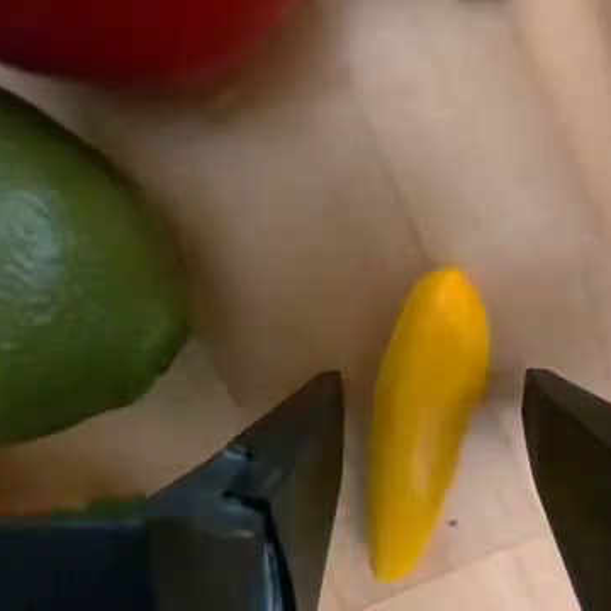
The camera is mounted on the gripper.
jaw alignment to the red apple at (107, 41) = 4.5 cm to the left / 6.3 cm up
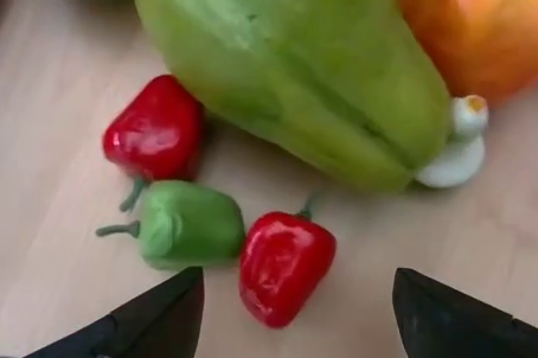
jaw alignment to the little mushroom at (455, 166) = 5.3 cm to the right / 2.7 cm up
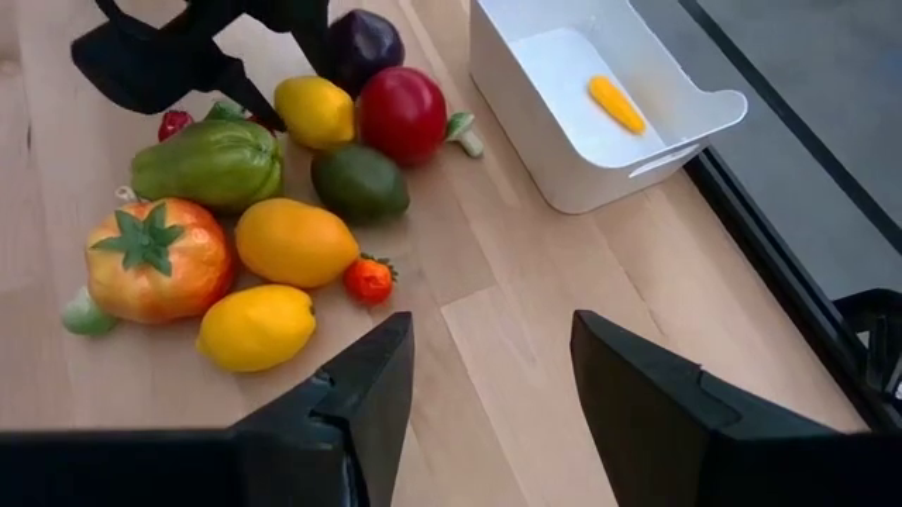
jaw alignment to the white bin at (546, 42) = 7.9 cm to the right / 9.1 cm up
